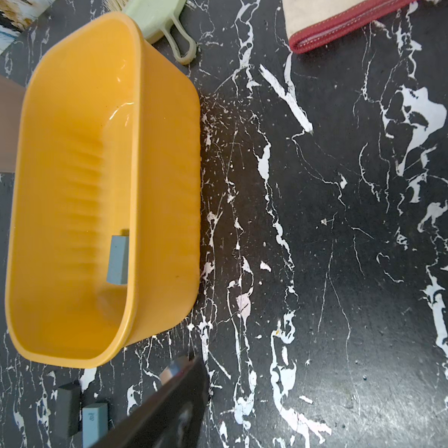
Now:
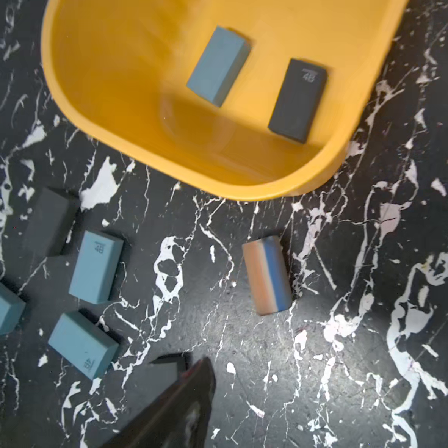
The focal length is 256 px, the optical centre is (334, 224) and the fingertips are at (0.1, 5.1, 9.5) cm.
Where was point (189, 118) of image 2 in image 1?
[116, 299]
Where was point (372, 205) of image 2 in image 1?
[231, 302]
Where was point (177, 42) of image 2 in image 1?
[97, 255]
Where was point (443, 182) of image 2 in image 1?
[266, 261]
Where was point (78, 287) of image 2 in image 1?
out of view
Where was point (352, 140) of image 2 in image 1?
[205, 262]
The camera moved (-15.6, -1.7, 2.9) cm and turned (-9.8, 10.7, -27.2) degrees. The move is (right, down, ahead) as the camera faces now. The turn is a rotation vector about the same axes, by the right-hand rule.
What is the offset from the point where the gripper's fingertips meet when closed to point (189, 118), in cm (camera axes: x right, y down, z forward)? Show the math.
In image 1: (116, 299)
Lens distortion: small
Corrected for the turn = (116, 299) rotated by (9.8, -10.7, 27.2) degrees = (15, 123)
Shift in x = 15 − 189 = -174 px
Pixels from centre = 15 − 334 = -319 px
Depth = (focal length × move right − pixels from centre × move ahead) / shift = (256 × (-15.6) − (-319) × 2.9) / (-174) = (-3993.6 − (-925.1)) / (-174) = -3068.5 / (-174) = 17.6 cm
Right of the camera ≈ -10.0 cm
Down from the camera ≈ -6.8 cm
From the fingertips = (right, down, depth) − fingertips = (-10.0, -6.8, 17.6) − (0.1, 5.1, 9.5) = (-10.1, -11.9, 8.1) cm
If I closed now, would that point be between the fingertips? no
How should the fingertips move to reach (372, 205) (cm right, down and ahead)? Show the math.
In image 1: (231, 302)
Lens distortion: small
Corrected for the turn = (231, 302) rotated by (9.8, -10.7, 27.2) degrees = (158, 192)
Shift in x = 158 − 372 = -214 px
Pixels from centre = 158 − 334 = -176 px
Depth = (focal length × move right − pixels from centre × move ahead) / shift = (256 × (-15.6) − (-176) × 2.9) / (-214) = (-3993.6 − (-510.4)) / (-214) = -3483.2 / (-214) = 16.3 cm
Right of the camera = (x − centre x) × depth / focal length = (372 − 334) × 16.3 / 256 = 2.4 cm
Down from the camera = (y − centre y) × depth / focal length = (205 − 224) × 16.3 / 256 = -1.2 cm
From the fingertips = (right, down, depth) − fingertips = (2.4, -1.2, 16.3) − (0.1, 5.1, 9.5) = (2.3, -6.3, 6.8) cm
If I closed now, would that point be between the fingertips? no
